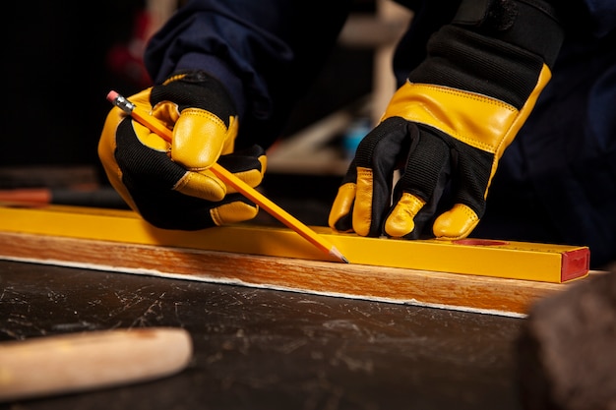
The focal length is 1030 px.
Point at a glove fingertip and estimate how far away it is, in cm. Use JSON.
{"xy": [456, 223], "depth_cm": 65.2}
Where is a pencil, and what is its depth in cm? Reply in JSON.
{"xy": [231, 179], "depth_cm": 65.3}
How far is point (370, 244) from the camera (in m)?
0.647
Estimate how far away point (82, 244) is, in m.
0.715
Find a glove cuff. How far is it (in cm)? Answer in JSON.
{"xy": [196, 93], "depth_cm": 68.7}
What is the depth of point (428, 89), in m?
0.679
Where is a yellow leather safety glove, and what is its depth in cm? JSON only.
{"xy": [181, 159], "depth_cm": 64.1}
